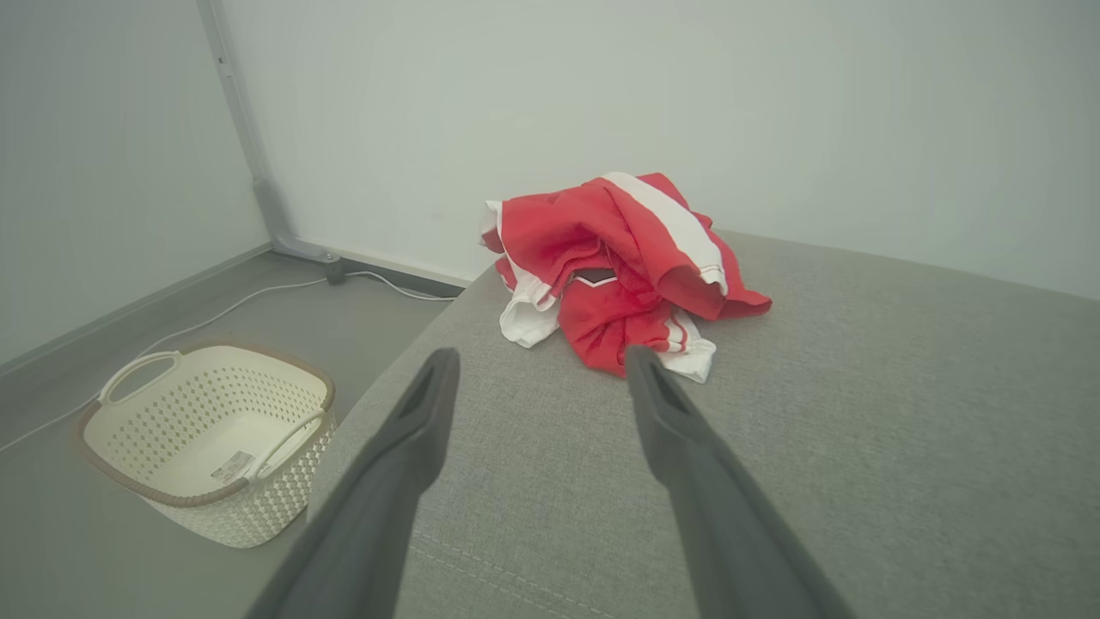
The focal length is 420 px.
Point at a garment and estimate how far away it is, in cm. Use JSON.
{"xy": [616, 263], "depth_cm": 31.7}
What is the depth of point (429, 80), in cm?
79.4
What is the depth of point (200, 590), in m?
0.534
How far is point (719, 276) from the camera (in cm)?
29.8
